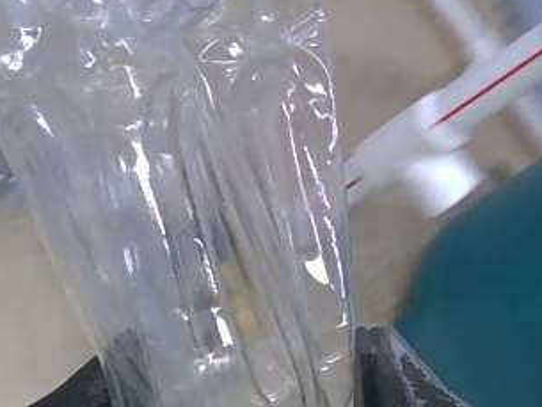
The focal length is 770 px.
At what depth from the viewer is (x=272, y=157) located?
10.6cm

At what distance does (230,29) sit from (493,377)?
441 millimetres

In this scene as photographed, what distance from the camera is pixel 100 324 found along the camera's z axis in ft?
0.340

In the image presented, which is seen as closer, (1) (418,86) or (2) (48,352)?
(2) (48,352)

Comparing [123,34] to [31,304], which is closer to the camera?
[123,34]

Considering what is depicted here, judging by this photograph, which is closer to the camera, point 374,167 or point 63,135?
point 63,135

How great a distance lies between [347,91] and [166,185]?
0.578 metres

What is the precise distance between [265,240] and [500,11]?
0.886 meters

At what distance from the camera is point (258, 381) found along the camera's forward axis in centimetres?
10.7

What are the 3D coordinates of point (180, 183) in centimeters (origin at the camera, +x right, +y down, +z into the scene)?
(-1.2, -0.3, 10.3)

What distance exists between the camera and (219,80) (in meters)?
0.104

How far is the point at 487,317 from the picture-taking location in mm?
489

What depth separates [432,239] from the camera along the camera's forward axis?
23.16 inches

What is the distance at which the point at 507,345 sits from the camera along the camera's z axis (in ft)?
1.571

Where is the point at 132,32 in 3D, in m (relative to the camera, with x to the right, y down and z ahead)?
(-0.019, -0.023, 0.105)

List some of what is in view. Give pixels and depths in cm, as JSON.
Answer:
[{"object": "crumpled bottle", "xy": [215, 226], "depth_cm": 10.4}]

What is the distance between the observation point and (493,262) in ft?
1.609

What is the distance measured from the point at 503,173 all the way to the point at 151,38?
687mm
